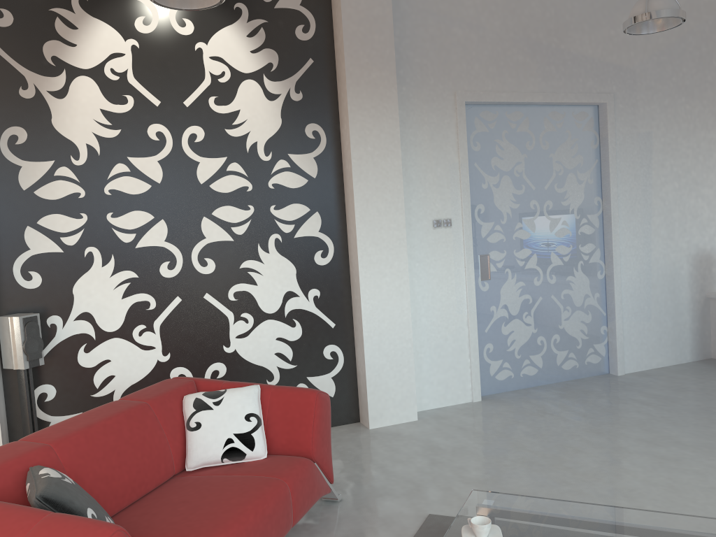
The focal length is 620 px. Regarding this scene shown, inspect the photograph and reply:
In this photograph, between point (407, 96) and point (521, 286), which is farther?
point (521, 286)

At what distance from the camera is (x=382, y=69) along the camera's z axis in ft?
15.0

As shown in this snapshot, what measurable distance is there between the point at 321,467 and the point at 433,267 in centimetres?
222

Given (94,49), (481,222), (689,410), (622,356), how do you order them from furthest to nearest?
(622,356)
(481,222)
(689,410)
(94,49)

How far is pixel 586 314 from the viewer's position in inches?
223

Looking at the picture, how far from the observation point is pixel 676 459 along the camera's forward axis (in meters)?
3.72

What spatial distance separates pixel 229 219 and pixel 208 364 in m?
1.04

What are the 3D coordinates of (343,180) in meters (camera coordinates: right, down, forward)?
(-0.11, -0.67, 4.71)

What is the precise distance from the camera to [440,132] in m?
4.98

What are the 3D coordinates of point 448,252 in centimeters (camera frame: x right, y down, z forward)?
(74, -13, 505)

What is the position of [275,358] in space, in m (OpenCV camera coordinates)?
(-0.61, 0.66, 4.58)

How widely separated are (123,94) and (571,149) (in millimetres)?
3744

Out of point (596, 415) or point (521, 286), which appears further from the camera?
point (521, 286)

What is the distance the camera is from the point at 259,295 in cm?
452

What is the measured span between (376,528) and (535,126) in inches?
146

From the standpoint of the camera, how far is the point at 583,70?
5.44 meters

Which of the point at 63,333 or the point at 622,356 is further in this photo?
the point at 622,356

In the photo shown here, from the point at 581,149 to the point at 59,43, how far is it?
4.25 metres

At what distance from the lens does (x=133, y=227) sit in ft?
13.8

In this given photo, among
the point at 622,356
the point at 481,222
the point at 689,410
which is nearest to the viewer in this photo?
the point at 689,410

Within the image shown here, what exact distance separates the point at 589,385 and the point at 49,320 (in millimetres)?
4318

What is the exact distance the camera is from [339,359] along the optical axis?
476cm

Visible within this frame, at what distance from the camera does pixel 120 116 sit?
13.6 ft
